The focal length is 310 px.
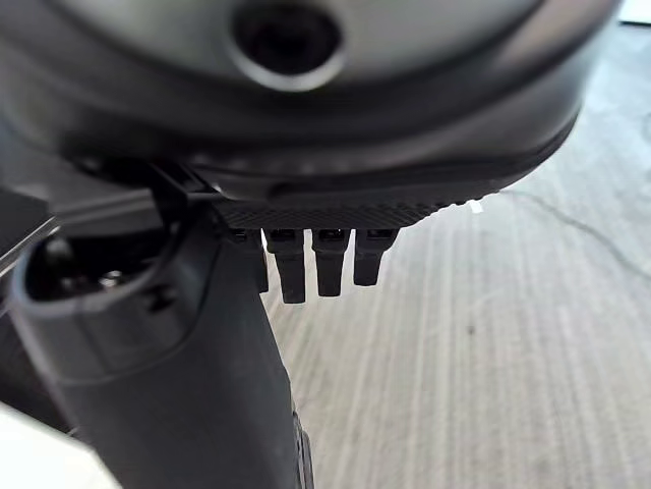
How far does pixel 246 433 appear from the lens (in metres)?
0.07

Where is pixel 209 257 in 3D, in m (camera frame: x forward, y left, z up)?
(0.058, 0.022, 0.000)

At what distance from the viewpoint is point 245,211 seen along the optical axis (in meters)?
0.07

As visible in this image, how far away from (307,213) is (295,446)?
71 millimetres

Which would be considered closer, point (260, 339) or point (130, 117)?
point (130, 117)

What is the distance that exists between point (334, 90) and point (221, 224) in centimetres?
3.5

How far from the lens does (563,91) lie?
5.0cm

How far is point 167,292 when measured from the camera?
50 millimetres

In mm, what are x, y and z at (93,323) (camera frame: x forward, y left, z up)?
(46, 35, -10)

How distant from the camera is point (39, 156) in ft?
0.16

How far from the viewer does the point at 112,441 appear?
0.178 ft

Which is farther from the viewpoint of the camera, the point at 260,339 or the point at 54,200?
the point at 260,339

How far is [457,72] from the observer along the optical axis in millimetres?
46

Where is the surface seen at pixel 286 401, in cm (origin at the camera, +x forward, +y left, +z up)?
(8.8, 1.1, -4.2)

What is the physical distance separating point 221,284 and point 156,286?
0.044ft

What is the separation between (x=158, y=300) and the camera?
4.9cm

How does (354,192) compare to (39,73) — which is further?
(354,192)

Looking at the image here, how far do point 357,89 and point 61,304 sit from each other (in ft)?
0.18

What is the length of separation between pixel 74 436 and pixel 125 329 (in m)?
0.47

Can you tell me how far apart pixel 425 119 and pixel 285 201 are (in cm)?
3.1

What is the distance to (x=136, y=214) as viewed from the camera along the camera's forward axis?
51 mm
